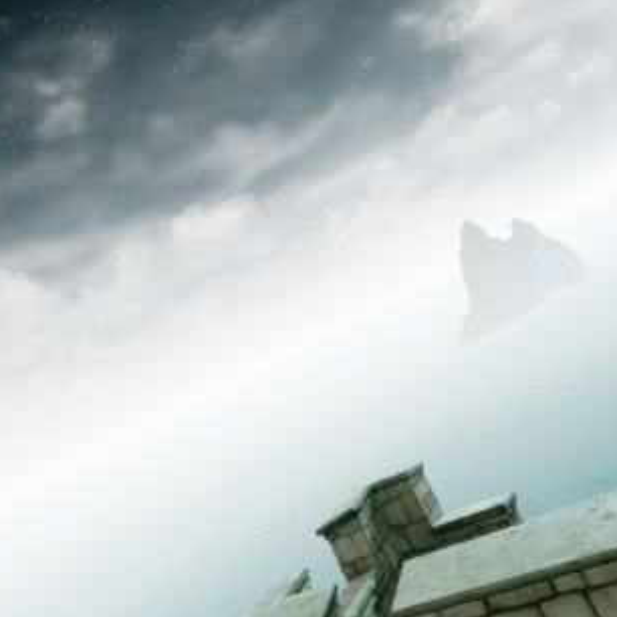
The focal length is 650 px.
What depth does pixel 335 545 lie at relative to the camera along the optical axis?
361 inches

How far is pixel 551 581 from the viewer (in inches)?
205

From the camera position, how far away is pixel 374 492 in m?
9.52

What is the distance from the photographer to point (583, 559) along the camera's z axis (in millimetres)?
5034

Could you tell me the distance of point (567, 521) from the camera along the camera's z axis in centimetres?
549

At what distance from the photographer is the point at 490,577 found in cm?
544

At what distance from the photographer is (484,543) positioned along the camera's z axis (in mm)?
5859

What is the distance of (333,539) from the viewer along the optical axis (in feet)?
30.1

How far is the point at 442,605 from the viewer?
5566 millimetres

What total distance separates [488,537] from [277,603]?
238 centimetres

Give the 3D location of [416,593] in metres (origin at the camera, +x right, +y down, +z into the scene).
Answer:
(0.90, 2.33, 5.81)

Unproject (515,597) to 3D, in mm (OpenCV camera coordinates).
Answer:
(1587, 2168, 5343)

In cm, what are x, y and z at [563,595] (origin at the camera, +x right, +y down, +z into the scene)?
(190, 209, 520)
